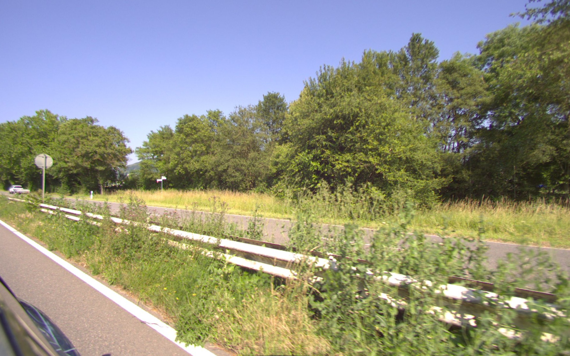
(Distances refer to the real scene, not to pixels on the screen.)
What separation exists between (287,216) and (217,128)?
79.2 ft

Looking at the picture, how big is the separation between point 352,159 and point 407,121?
312cm

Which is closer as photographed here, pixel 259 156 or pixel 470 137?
pixel 470 137

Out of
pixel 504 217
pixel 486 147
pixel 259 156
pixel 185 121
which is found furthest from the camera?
pixel 185 121

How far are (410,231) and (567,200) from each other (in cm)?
1497

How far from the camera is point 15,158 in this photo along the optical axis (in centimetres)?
5692

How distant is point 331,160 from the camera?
51.1 feet

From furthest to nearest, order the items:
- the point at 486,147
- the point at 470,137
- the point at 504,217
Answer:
the point at 470,137 → the point at 486,147 → the point at 504,217

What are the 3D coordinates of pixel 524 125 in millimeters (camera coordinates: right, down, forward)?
(16746, -3410, 20328)

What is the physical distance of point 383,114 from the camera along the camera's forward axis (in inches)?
589

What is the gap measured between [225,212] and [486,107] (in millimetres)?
18776

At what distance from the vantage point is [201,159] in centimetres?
3926

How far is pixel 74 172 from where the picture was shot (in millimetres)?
52285

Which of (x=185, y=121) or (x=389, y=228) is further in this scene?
(x=185, y=121)

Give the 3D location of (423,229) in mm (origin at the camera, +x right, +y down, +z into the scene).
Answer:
(5543, 1973, 11512)

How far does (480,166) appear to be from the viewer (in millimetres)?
23015

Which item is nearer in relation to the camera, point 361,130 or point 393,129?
point 393,129

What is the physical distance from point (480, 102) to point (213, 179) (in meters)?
32.6

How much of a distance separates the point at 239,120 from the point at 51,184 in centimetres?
5550

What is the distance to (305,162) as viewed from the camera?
53.5 feet

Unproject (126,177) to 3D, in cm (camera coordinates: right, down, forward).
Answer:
(-3420, 13, 6584)

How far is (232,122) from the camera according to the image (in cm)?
3540

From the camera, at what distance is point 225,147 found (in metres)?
38.8
